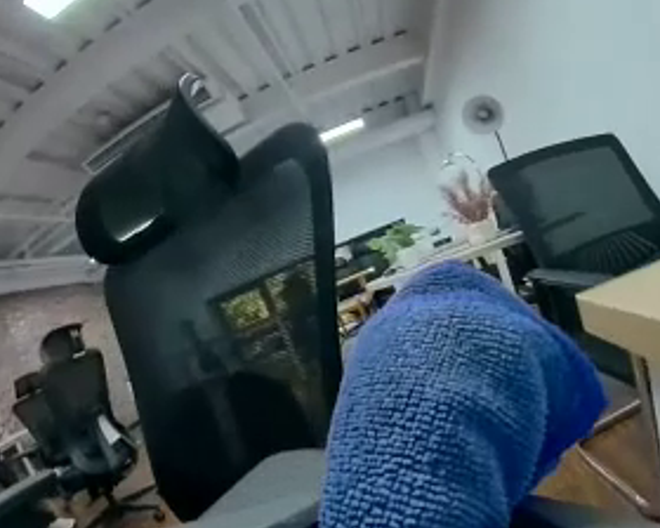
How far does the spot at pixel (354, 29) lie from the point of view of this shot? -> ~321.8 cm
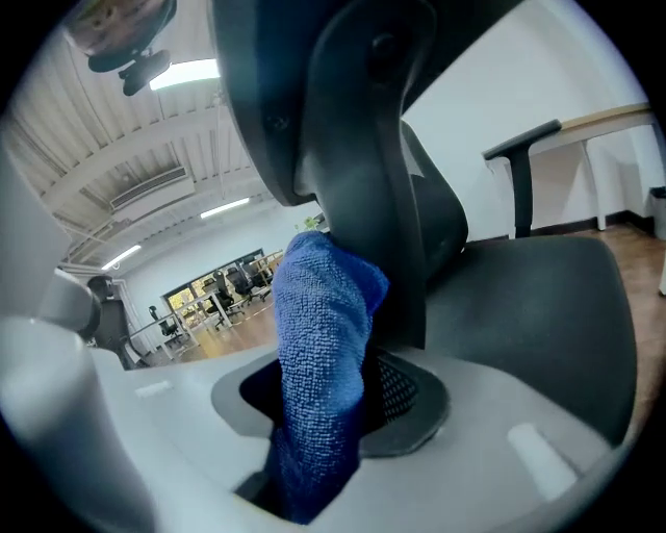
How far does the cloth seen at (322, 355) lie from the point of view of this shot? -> ~5.9 cm
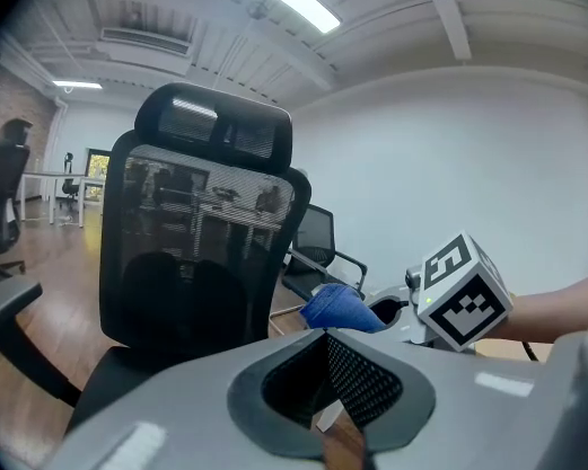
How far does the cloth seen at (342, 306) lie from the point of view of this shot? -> ~18.6 cm
